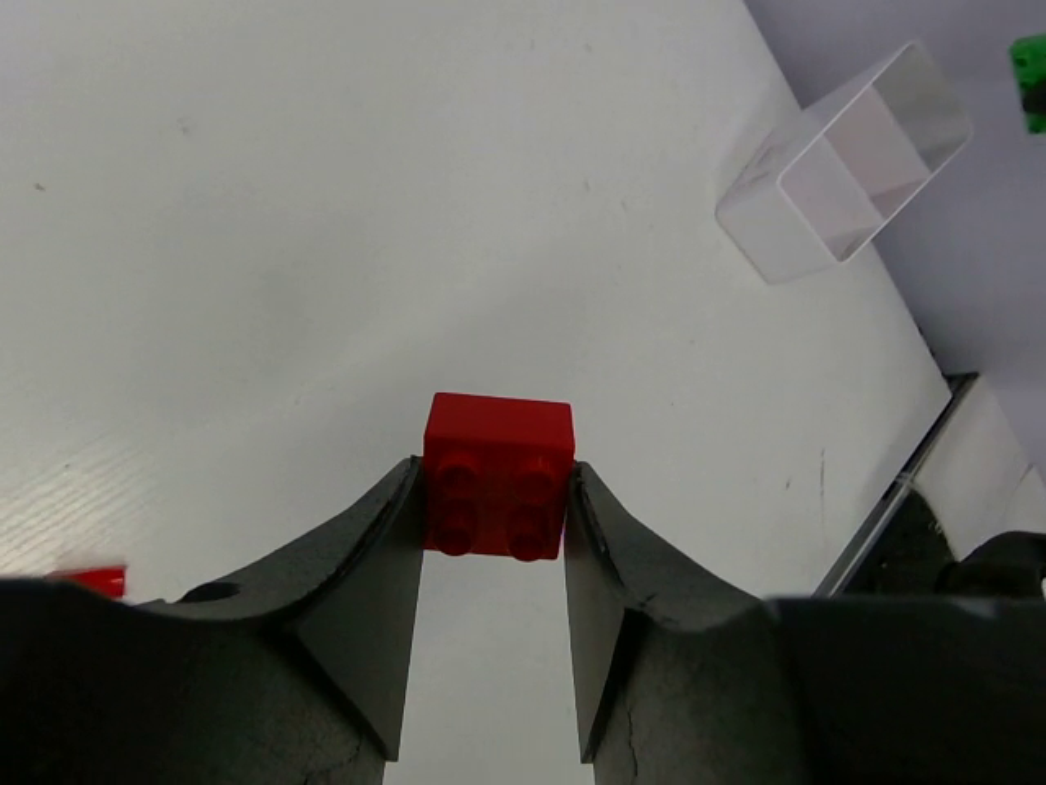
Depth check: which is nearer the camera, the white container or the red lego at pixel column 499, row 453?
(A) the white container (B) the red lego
B
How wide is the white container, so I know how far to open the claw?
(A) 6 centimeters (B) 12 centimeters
B
